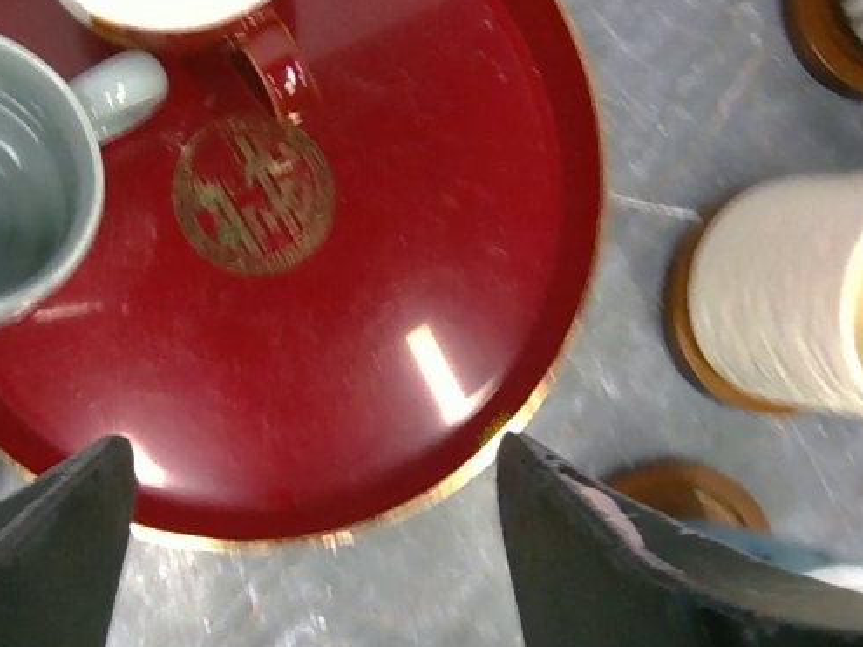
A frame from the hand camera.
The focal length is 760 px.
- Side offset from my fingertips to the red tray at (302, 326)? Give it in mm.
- 6mm to the left.
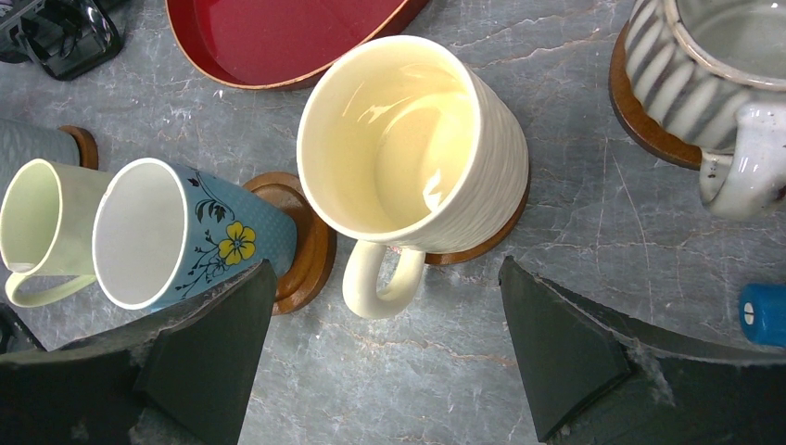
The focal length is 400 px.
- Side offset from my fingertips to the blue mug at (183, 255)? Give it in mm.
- 99mm to the left.
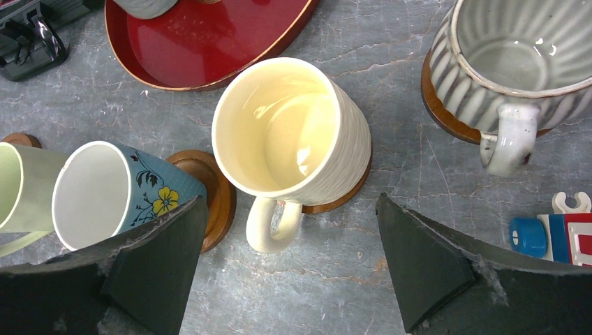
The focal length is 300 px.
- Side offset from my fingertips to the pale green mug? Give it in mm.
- 243mm to the left.
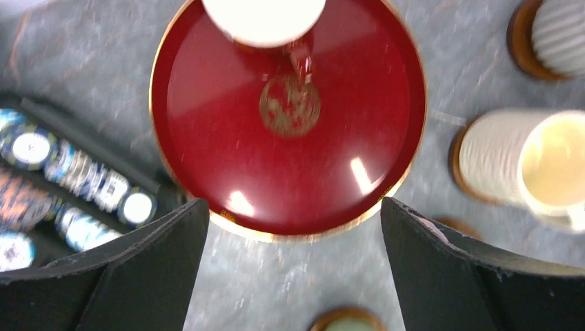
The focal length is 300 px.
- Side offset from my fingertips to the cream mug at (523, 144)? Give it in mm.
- 203mm to the right.
